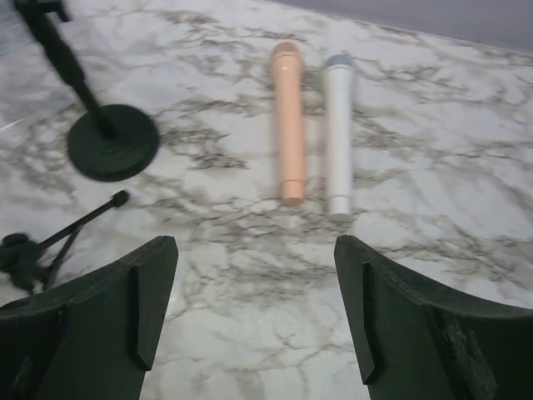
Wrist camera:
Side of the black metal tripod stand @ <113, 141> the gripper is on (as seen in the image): right
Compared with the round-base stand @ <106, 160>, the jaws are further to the right in the image.
